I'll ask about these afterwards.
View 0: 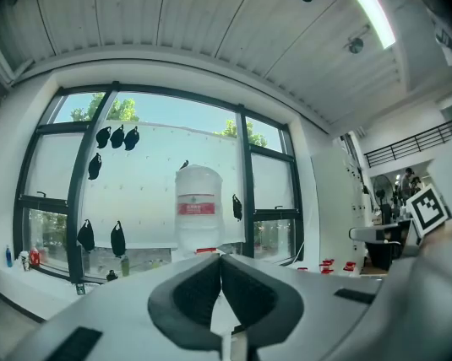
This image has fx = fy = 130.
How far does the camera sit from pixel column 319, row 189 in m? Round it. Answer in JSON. {"result_m": 1.5}
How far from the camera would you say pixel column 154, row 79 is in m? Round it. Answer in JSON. {"result_m": 1.2}
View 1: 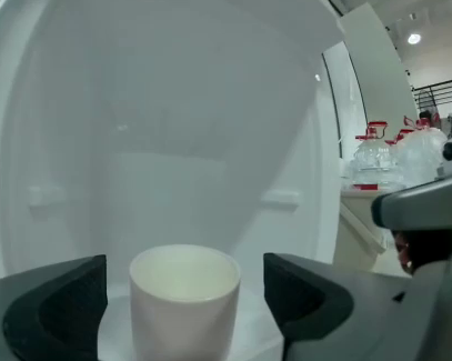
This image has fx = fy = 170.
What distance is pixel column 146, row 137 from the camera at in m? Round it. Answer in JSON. {"result_m": 0.2}
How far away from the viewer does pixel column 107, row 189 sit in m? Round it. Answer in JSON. {"result_m": 0.2}
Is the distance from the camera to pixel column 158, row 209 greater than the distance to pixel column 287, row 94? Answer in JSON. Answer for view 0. {"result": false}
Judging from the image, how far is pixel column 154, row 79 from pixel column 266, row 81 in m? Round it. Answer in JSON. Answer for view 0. {"result_m": 1.5}
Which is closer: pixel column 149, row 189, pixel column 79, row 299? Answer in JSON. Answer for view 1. {"result": "pixel column 79, row 299"}
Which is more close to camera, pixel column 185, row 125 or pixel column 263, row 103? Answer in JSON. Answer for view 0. {"result": "pixel column 185, row 125"}
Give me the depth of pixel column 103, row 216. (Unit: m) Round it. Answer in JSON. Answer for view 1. {"result_m": 0.2}
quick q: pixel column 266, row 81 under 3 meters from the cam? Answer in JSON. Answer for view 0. {"result": true}
